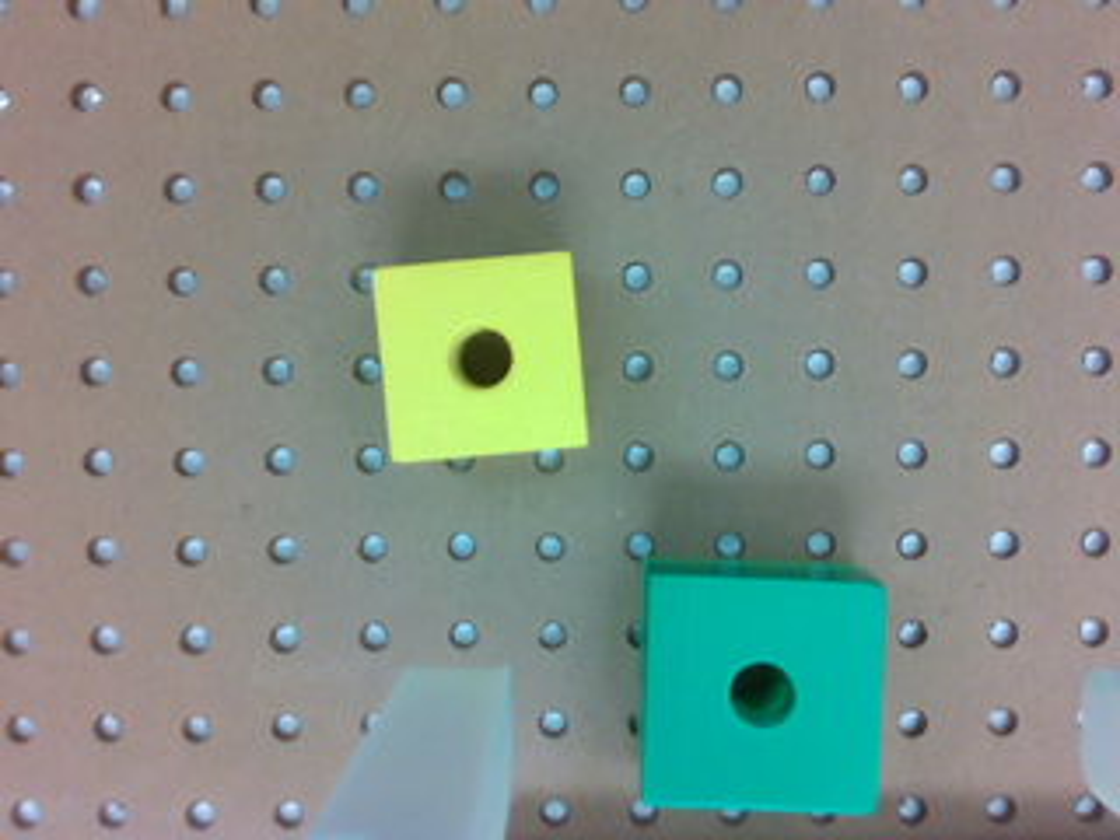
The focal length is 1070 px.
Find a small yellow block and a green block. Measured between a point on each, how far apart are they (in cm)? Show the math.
Small yellow block: at (481, 334), depth ≈ 28.6 cm
Green block: at (761, 652), depth ≈ 27.2 cm
Difference across the image ≈ 10.9 cm
Depth difference = 28.6 − 27.2 = 1.4 cm
Distance = √(difference across the image² + depth difference²) = √(10.9² + 1.4²) = 11.0 cm
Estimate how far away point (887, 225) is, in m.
0.30
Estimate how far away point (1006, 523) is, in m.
0.30
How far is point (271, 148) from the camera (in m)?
0.30
